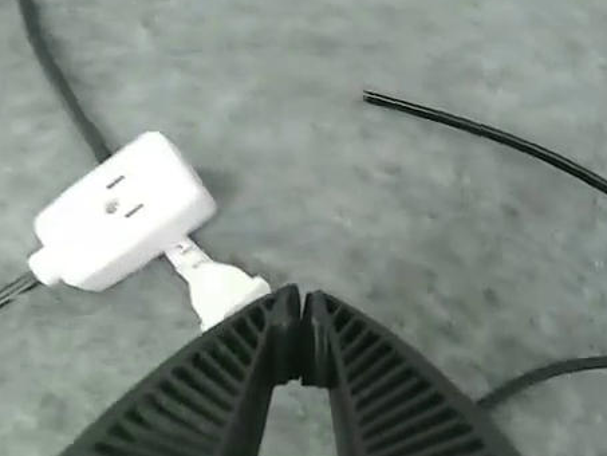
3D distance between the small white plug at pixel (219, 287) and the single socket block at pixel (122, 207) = 40 mm
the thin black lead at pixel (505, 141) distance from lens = 225 mm
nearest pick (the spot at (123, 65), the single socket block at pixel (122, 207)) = The single socket block at pixel (122, 207)
